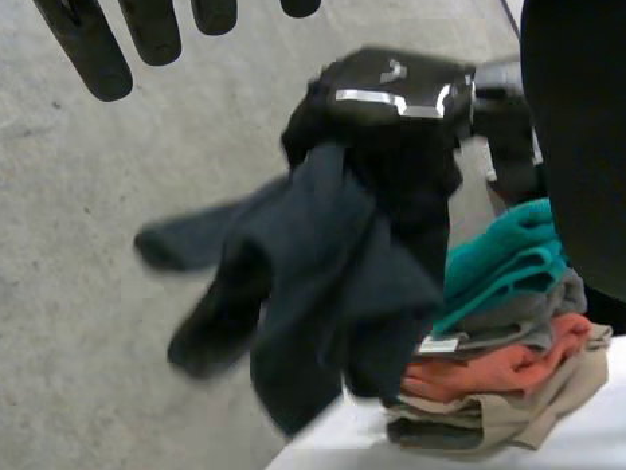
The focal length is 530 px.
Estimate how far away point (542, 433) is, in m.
0.533
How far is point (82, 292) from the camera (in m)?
0.663
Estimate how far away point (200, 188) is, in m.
0.853
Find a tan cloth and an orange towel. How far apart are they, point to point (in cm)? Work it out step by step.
Tan cloth: at (504, 419), depth: about 53.7 cm
Orange towel: at (512, 367), depth: about 54.1 cm
Difference in the image plane: about 5.4 cm
Depth difference = 54.1 - 53.7 = 0.4 cm
Straight-line distance = sqrt(difference in the image plane^2 + depth difference^2) = sqrt(5.4^2 + 0.4^2) = 5.4 cm
